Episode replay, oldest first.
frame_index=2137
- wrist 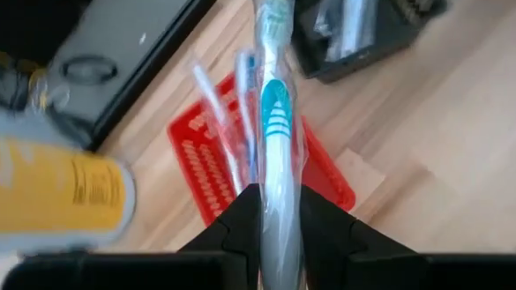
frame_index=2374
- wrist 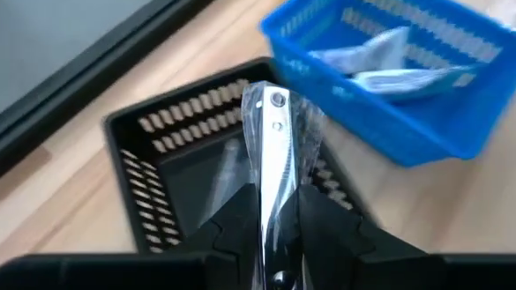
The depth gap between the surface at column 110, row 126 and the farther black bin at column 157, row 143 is 33 millimeters.
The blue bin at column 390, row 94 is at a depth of 211 millimeters.
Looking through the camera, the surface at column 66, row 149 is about 215 millimeters away.
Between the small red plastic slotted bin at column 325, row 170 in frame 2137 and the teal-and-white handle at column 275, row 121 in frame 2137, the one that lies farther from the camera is the small red plastic slotted bin.
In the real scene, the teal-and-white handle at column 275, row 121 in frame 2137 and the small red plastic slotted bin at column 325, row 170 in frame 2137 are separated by 139 millimeters, point to point.
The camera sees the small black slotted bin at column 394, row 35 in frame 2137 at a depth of 237 millimeters.
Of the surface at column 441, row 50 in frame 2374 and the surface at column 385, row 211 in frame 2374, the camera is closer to the surface at column 385, row 211 in frame 2374.
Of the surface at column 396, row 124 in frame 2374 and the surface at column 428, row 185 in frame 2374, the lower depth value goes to the surface at column 396, row 124 in frame 2374.
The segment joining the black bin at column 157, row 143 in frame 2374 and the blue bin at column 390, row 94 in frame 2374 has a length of 172 millimeters.
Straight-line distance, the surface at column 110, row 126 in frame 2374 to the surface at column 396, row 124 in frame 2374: 169 millimeters.
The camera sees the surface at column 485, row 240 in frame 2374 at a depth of 189 millimeters.
